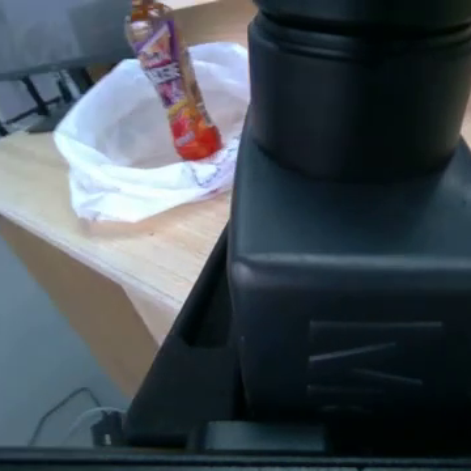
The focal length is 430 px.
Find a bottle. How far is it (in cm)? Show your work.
Pixel: (152, 33)
Opposite edges: (153, 85), (192, 69)
Size in the image = sqrt((192 - 153)^2 + (85 - 69)^2) = 42 px
Actual size ≈ 5.2 cm
Distance = focal length * actual size / size in the image = 430 * 5.2 / 42 = 53.2 cm
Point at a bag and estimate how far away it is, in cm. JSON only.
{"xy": [132, 178], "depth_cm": 49.7}
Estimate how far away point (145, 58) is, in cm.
50.9
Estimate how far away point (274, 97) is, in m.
0.06
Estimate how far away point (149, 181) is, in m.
0.49
